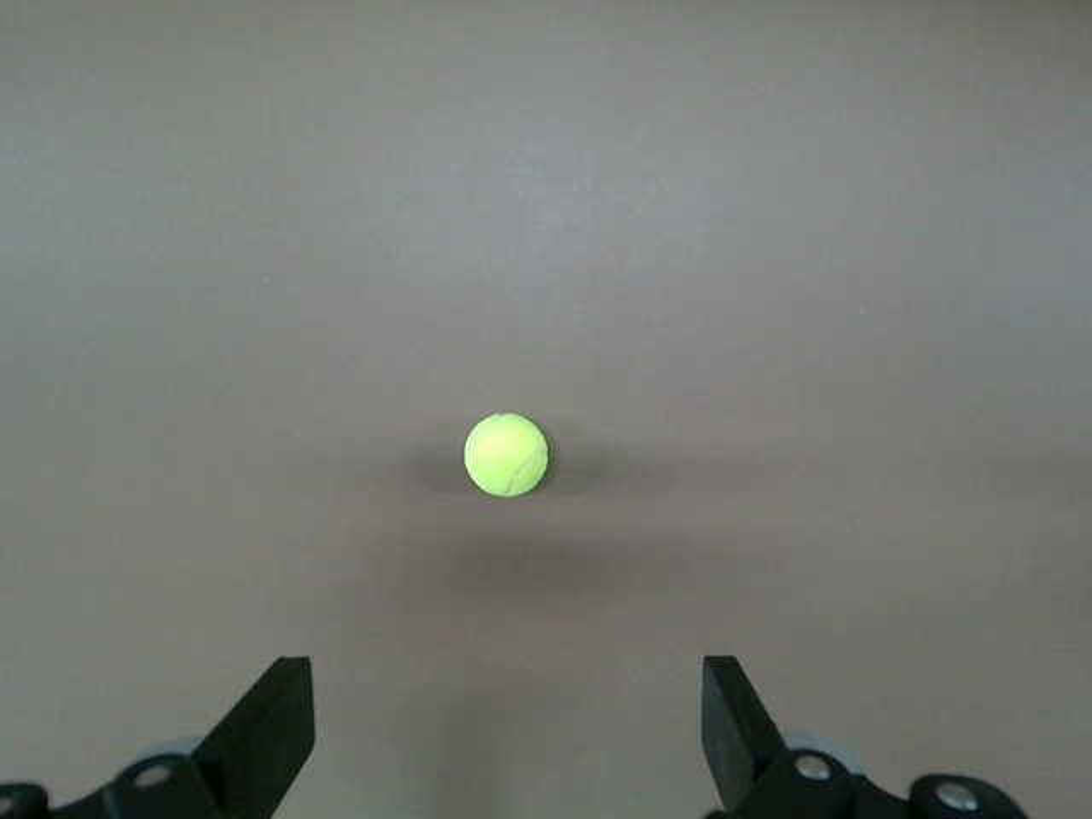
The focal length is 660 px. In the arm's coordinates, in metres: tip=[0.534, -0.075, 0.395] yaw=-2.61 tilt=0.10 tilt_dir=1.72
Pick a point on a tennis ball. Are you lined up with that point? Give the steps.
Tennis ball: at (505, 459)
Going straight down, the gripper lands at: (556, 405)
Error right in the image ≈ -0.039 m
Error up in the image ≈ -0.034 m
Image right, in the arm's axes = (cos(yaw), sin(yaw)) = (cos(-2.61), sin(-2.61)) = (-0.862, -0.507)
Image up, in the arm's axes = (-sin(yaw), cos(yaw)) = (0.507, -0.862)
Move = error right × image right + error up × image up = -0.039 × (-0.862, -0.507) + (-0.034) × (0.507, -0.862) = (0.016, 0.049) m
New position = tip + move = (0.534, -0.075) + (0.016, 0.049) = (0.550, -0.026) m
Length of the move = √(0.016² + 0.049²) = 0.052 m
Lined up (within 0.02 m)? 0.052 ≥ 0.02, so no
